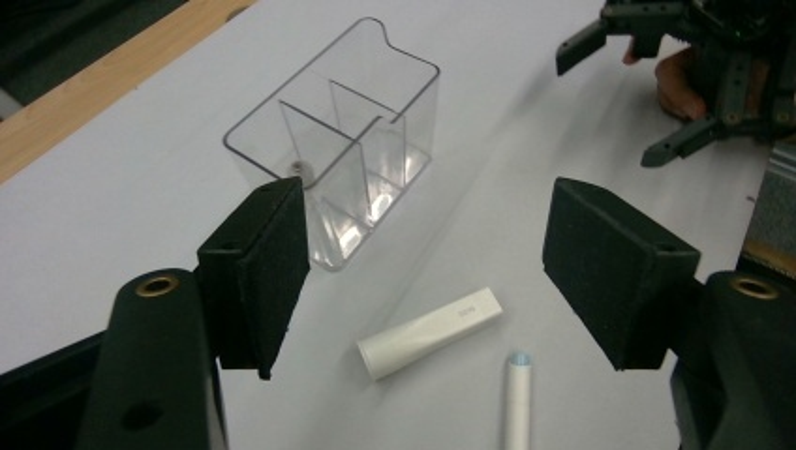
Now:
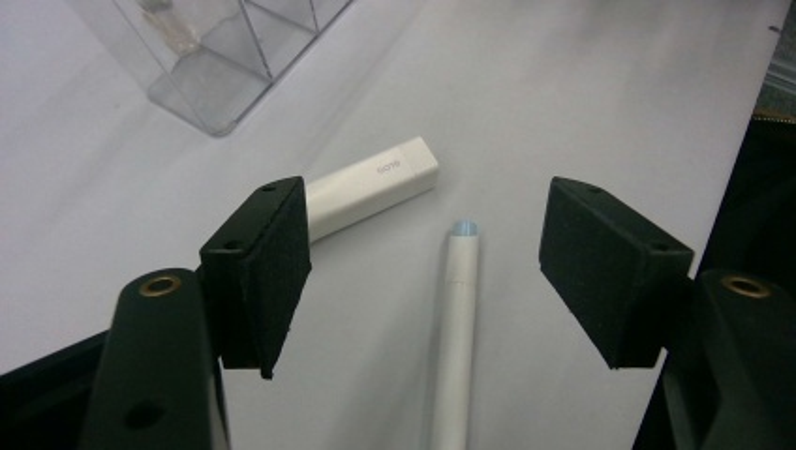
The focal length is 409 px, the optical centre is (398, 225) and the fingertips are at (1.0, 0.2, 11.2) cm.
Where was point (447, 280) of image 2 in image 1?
[508, 400]
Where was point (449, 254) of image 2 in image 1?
[509, 378]
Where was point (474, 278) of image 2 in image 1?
[528, 399]
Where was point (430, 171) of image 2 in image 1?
[496, 315]
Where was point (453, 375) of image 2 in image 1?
out of view
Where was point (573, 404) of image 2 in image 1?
out of view
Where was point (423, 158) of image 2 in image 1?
[491, 305]
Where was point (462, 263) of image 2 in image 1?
[519, 387]
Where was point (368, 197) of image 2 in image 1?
[452, 335]
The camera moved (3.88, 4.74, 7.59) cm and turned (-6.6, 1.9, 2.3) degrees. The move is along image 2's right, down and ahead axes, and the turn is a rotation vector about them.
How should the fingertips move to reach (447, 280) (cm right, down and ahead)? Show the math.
In image 1: (508, 400)
Lens distortion: small
With the camera's turn undone = (508, 400) rotated by (6.6, -1.9, -2.3) degrees = (495, 341)
Shift in y = 341 - 280 = 61 px
Pixels from centre = 341 - 225 = 116 px
Depth = (focal length × move down - pixels from centre × move ahead) / shift = (409 × 4.74 - 116 × 7.59) / 61 = (1938.66 - 880.44) / 61 = 1058.22 / 61 = 17.3 cm
Right of the camera = (x - centre x) × depth / focal length = (447 - 398) × 17.3 / 409 = 2.1 cm
Down from the camera = (y - centre y) × depth / focal length = (280 - 225) × 17.3 / 409 = 2.3 cm
From the fingertips = (right, down, depth) - fingertips = (2.1, 2.3, 17.3) - (1.0, 0.2, 11.2) = (1.1, 2.1, 6.1) cm
Would the fingertips close on that exact spot? no
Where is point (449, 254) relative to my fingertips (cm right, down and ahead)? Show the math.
In image 1: (509, 378)
Lens distortion: small
With the camera's turn undone = (509, 378) rotated by (6.6, -1.9, -2.3) degrees = (496, 321)
Shift in y = 321 - 254 = 67 px
Pixels from centre = 321 - 225 = 96 px
Depth = (focal length × move down - pixels from centre × move ahead) / shift = (409 × 4.74 - 96 × 7.59) / 67 = (1938.66 - 728.64) / 67 = 1210.02 / 67 = 18.1 cm
Right of the camera = (x - centre x) × depth / focal length = (449 - 398) × 18.1 / 409 = 2.3 cm
Down from the camera = (y - centre y) × depth / focal length = (254 - 225) × 18.1 / 409 = 1.3 cm
From the fingertips = (right, down, depth) - fingertips = (2.3, 1.3, 18.1) - (1.0, 0.2, 11.2) = (1.3, 1.1, 6.9) cm
Would the fingertips close on that exact spot? no
